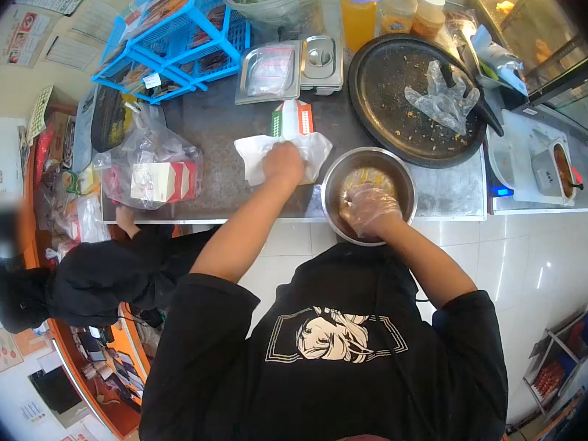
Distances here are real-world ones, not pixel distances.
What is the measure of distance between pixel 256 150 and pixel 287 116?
0.125 m

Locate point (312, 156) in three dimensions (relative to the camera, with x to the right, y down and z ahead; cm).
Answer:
(4.6, -15.5, 53.5)

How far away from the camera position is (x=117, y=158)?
1.539 ft

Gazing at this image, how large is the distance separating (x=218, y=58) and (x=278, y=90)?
0.986 feet

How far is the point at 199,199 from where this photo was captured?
64.9 cm

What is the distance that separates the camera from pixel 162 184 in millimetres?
536

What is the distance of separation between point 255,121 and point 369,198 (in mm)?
377

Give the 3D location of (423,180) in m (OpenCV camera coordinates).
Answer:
(0.331, -0.100, 0.507)

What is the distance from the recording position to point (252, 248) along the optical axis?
1.186ft

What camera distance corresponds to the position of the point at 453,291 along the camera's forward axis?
12.29 inches

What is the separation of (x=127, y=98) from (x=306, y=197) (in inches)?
34.82

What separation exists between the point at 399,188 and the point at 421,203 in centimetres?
8.8

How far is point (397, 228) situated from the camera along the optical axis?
39.1cm

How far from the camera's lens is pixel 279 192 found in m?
0.414

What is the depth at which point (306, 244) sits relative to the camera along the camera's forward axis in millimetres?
1410

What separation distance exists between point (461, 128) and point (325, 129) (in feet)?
1.162

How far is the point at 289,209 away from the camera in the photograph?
591 millimetres

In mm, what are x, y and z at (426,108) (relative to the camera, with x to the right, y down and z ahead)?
(325, -270, 436)
